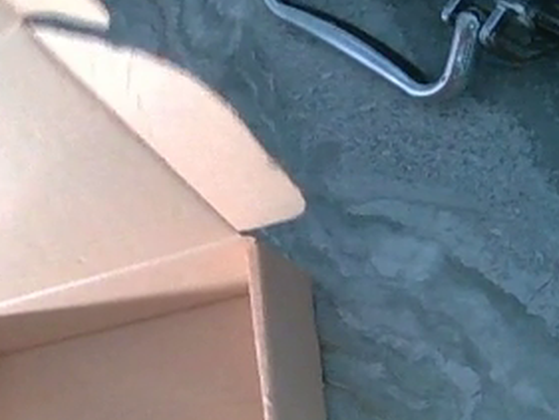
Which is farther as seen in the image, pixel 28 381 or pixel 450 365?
pixel 28 381

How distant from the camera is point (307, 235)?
279 millimetres

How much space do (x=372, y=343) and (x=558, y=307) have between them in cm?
5.9

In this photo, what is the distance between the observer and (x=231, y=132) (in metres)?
0.197

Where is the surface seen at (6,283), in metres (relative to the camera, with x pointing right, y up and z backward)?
(-0.093, -0.025, -0.265)

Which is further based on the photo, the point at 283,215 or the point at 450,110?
the point at 450,110

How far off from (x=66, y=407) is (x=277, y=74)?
152 millimetres

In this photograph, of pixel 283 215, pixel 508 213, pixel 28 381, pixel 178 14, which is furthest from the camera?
pixel 178 14

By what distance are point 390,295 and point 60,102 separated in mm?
127

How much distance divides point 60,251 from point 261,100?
0.334ft

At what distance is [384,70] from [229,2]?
0.088 meters

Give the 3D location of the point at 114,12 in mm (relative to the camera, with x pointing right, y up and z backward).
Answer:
(-77, 92, -356)

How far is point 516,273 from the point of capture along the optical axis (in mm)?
244

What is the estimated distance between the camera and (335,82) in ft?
0.962

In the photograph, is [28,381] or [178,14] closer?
[28,381]

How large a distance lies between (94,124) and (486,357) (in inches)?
5.36

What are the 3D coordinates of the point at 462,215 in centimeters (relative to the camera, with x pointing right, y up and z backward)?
(6.0, -0.2, -25.7)

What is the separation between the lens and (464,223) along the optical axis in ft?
0.840

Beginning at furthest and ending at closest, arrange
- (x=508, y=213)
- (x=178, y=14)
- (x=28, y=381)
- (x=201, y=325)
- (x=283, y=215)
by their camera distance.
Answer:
(x=178, y=14)
(x=28, y=381)
(x=201, y=325)
(x=508, y=213)
(x=283, y=215)

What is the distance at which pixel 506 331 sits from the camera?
24.1 centimetres

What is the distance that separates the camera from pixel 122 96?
0.186 meters

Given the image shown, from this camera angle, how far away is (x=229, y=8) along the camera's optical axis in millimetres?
327

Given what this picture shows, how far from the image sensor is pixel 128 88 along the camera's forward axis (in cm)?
18.4
